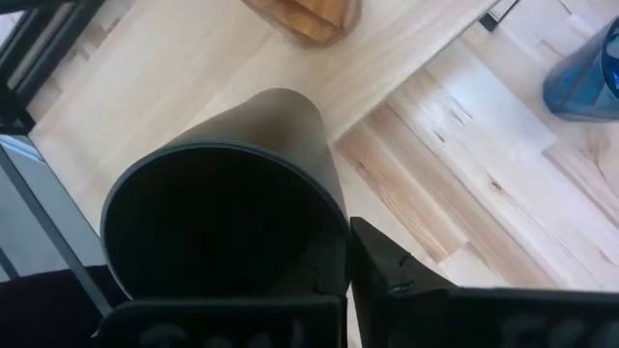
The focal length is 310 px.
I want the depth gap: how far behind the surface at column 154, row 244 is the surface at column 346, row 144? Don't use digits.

Ten inches.

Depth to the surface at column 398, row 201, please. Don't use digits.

Fourteen inches.

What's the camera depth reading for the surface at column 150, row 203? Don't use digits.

Four inches.

